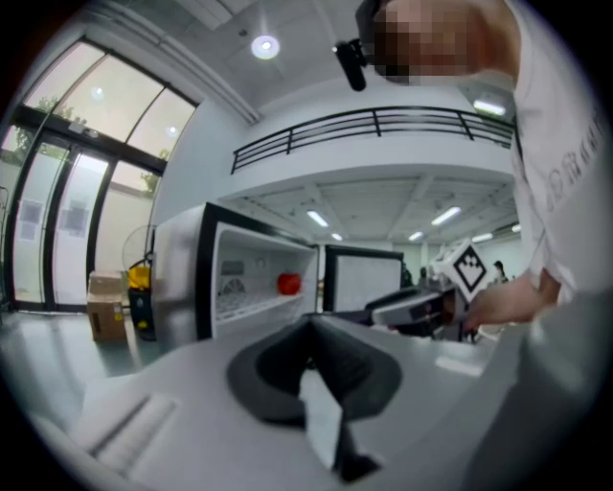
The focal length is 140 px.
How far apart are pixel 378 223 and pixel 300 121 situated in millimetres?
3701

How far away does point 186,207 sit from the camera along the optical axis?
2151 mm

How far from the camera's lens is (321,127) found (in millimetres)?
2142

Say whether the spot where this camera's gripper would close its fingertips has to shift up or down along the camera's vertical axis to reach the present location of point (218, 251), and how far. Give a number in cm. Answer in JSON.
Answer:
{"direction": "up", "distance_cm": 3.4}

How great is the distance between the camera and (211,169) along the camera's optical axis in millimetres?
2520

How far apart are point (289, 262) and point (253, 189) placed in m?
2.378

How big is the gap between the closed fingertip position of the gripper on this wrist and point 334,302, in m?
0.411

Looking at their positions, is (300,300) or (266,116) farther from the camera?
(266,116)

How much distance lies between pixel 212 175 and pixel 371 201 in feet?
11.666

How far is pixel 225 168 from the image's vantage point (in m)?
2.834

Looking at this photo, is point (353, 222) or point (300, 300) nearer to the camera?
point (300, 300)

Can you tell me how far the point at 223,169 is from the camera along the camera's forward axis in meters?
2.793

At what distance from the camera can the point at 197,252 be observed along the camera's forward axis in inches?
6.08

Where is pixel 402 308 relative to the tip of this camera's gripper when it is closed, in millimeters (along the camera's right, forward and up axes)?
(121, 58, -33)

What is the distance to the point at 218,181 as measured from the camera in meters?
2.725

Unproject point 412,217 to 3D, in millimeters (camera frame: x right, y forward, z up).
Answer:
(2948, 3532, 787)

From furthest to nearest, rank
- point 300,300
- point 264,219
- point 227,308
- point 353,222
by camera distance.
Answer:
1. point 353,222
2. point 264,219
3. point 300,300
4. point 227,308

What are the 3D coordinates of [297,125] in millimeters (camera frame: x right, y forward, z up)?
(-207, 2344, 2345)

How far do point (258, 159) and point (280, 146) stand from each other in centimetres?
54.8

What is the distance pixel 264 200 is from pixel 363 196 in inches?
92.55

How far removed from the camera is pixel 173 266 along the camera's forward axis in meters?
0.192

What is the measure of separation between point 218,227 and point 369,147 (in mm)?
2171

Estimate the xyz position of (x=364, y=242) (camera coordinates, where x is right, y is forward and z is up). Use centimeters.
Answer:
(254.7, 626.8, 12.9)

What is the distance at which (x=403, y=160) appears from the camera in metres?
1.452

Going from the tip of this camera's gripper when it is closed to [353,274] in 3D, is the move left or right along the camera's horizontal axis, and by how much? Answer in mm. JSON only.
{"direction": "right", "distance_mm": 165}

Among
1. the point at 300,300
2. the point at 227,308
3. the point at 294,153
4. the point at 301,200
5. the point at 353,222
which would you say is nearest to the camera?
the point at 227,308

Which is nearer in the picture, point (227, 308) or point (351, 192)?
point (227, 308)
